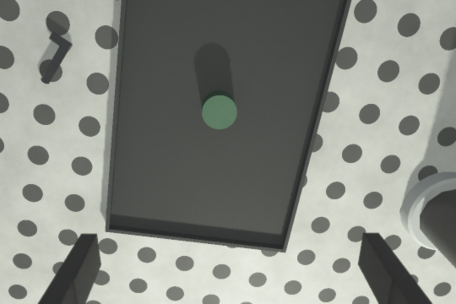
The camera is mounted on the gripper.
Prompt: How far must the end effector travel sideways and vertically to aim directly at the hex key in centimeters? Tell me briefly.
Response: The offset is 15.4 centimetres left and 4.2 centimetres up.

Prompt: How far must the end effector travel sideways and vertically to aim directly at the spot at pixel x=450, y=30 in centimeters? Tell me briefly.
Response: The offset is 22.1 centimetres right and 6.5 centimetres up.

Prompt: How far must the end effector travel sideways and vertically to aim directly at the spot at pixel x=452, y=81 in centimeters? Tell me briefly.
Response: The offset is 23.4 centimetres right and 1.6 centimetres up.

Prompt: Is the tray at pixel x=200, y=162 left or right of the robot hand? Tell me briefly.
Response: Looks like left.

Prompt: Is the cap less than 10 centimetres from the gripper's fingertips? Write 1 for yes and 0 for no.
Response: 0

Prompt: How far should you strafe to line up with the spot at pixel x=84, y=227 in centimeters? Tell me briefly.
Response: Looks like 15.2 centimetres left.

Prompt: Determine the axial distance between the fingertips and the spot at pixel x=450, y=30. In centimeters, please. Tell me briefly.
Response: 25.8 centimetres from the fingertips.

